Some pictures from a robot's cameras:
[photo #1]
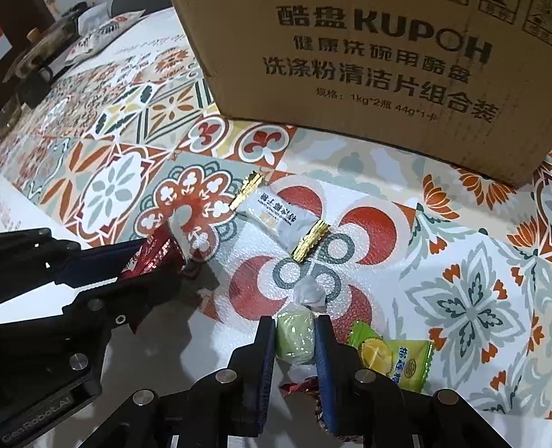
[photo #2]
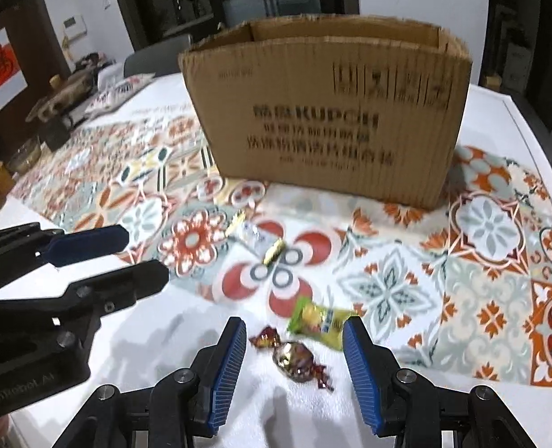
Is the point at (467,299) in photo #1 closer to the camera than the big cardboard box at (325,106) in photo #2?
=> yes
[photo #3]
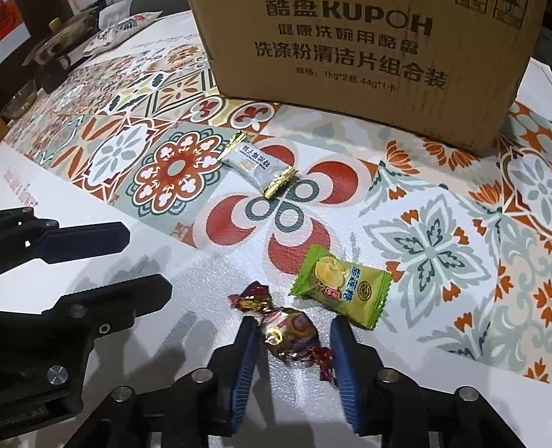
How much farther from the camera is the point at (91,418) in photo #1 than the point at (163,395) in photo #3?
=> 53 mm
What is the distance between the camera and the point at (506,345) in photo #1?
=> 99 mm
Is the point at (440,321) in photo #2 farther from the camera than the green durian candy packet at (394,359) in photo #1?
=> yes
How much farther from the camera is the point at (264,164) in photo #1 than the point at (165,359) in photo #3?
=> 55 mm
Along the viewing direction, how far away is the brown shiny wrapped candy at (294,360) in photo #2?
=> 158 mm
